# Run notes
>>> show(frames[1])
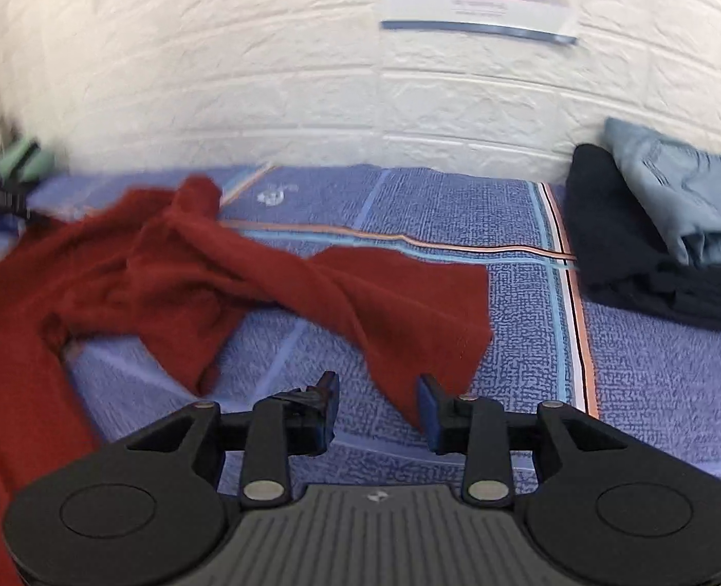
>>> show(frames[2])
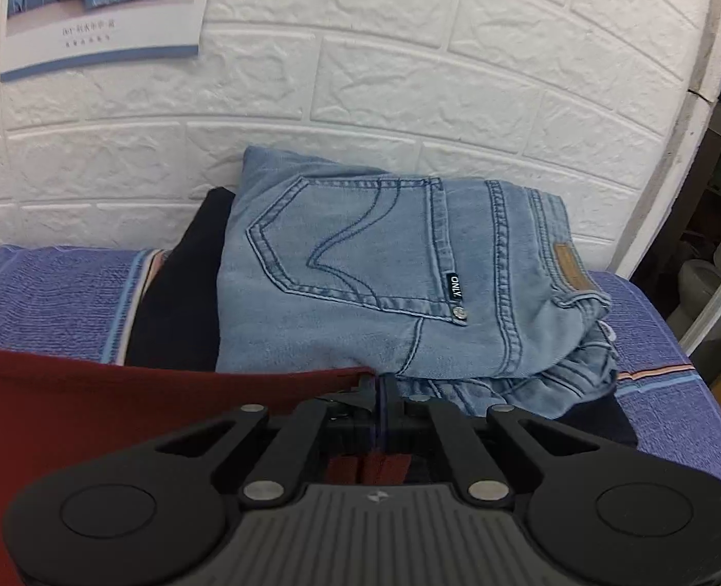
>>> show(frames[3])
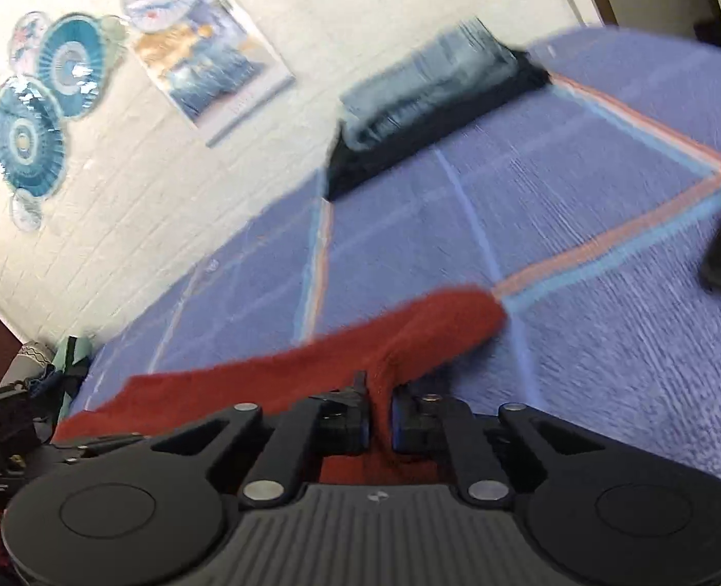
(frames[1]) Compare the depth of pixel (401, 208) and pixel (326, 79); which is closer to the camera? pixel (401, 208)
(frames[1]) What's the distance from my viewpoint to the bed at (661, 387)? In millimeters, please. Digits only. 163
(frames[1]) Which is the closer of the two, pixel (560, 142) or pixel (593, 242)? pixel (593, 242)
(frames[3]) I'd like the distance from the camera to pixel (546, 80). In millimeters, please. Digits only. 330
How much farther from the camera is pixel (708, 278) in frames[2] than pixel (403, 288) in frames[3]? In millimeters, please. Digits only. 451
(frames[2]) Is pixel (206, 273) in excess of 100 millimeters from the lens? yes
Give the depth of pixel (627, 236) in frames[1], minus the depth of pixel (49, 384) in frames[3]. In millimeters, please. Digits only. -464
